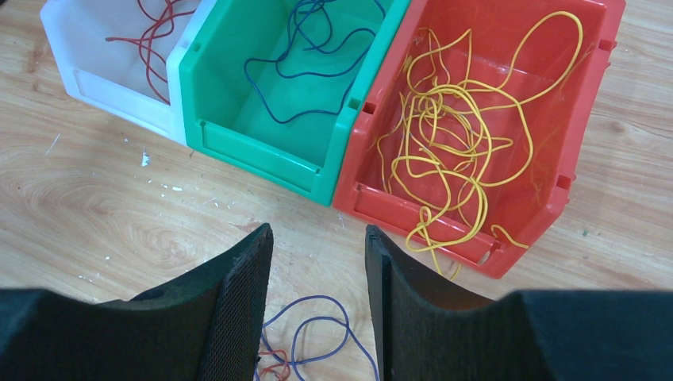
Comparing point (262, 195) with the red bin at pixel (548, 198), the nearer to the camera is the red bin at pixel (548, 198).
The range from the camera to point (251, 296) is eleven centimetres.
Measured point to point, the red bin at pixel (548, 198) and point (200, 354) are eighteen centimetres apart.
Of point (188, 352) and point (248, 145), the more distant from the viewpoint is point (248, 145).
The distance of point (228, 102) from point (262, 195) is about eight centimetres.
The distance from the camera to point (478, 277) is twenty-five centimetres.
Comparing how far point (200, 354) and point (228, 102) are from the camera, the nearer is point (200, 354).
The vector from point (188, 352) to point (478, 277) has a length of twenty-three centimetres.
